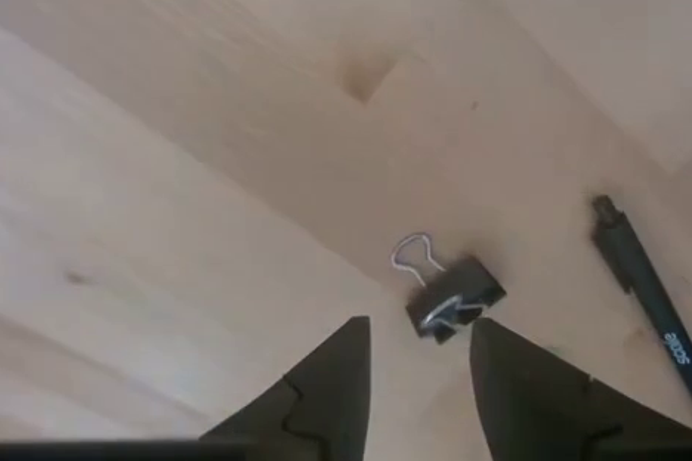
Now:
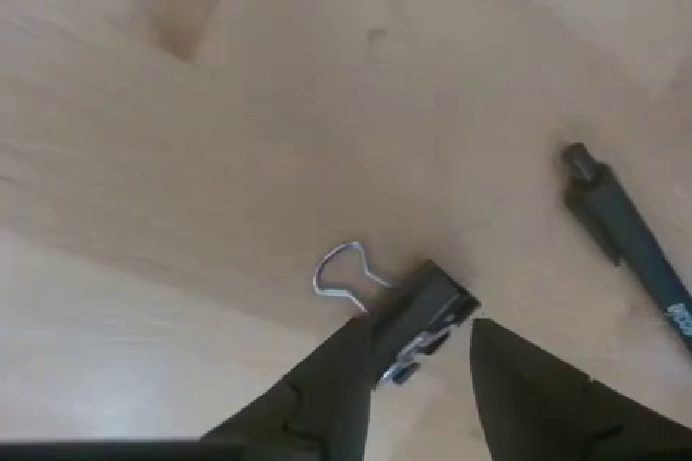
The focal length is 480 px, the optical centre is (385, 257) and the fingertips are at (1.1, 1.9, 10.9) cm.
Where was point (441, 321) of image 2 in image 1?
[476, 301]
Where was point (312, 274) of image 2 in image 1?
[392, 251]
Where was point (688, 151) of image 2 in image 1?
out of view
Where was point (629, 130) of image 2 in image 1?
[647, 194]
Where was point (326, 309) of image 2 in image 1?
[395, 277]
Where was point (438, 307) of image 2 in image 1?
[476, 290]
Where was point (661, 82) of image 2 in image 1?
[677, 163]
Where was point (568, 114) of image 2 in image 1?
[601, 175]
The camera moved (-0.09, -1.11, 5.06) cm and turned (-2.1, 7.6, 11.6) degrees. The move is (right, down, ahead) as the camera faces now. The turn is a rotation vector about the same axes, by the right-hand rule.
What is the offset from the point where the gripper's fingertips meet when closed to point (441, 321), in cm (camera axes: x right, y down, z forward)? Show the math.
In image 1: (476, 301)
Lens distortion: small
Without the rotation = (476, 301) rotated by (2.1, -7.6, -11.6) degrees = (417, 270)
Parallax in y = 270 − 321 = -51 px
Pixels from centre = 270 − 257 = 13 px
Depth = (focal length × move down − pixels from centre × move ahead) / parallax = (480 × (-1.11) − 13 × 5.06) / (-51) = (-532.8 − 65.78) / (-51) = -598.58 / (-51) = 11.7 cm
Right of the camera = (x − centre x) × depth / focal length = (441 − 385) × 11.7 / 480 = 1.4 cm
Down from the camera = (y − centre y) × depth / focal length = (321 − 257) × 11.7 / 480 = 1.6 cm
Offset = (right, down, depth) − fingertips = (1.4, 1.6, 11.7) − (1.1, 1.9, 10.9) = (0.3, -0.3, 0.8) cm
Between the fingers? maybe
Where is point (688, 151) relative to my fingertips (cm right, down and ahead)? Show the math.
In image 1: out of view, so can't triangulate
Estimated depth ≈ 12.5 cm
Right of the camera = (x − centre x) × depth / focal length = (688 − 385) × 12.5 / 480 = 7.9 cm
Down from the camera = (y − centre y) × depth / focal length = (151 − 257) × 12.5 / 480 = -2.8 cm
Offset = (right, down, depth) − fingertips = (7.9, -2.8, 12.5) − (1.1, 1.9, 10.9) = (6.8, -4.7, 1.6) cm
Between the fingers? no
